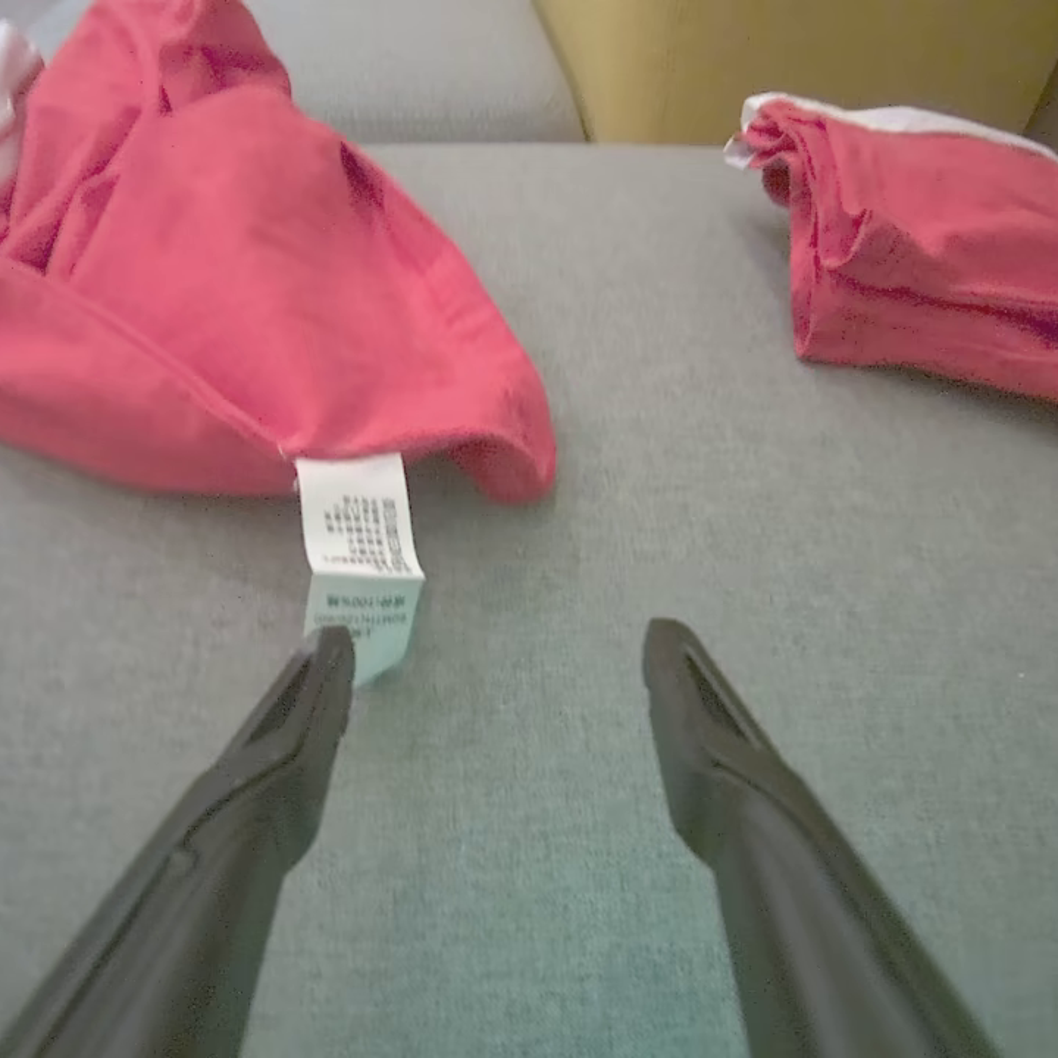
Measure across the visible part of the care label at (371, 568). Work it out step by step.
Physical size ≈ 2.3 cm
Edges: (313, 572), (419, 566)
Size in pixels = √((419 - 313)² + (572 - 566)²) = 106 px
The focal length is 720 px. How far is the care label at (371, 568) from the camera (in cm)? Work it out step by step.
Depth = focal length × physical size / size in pixels = 720 × 2.3 / 106 = 15.6 cm
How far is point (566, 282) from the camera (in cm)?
28.0
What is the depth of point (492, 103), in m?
0.57
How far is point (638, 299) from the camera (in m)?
0.27
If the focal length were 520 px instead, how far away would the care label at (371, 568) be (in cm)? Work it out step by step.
Depth = focal length × physical size / size in pixels = 520 × 2.3 / 106 = 11.3 cm
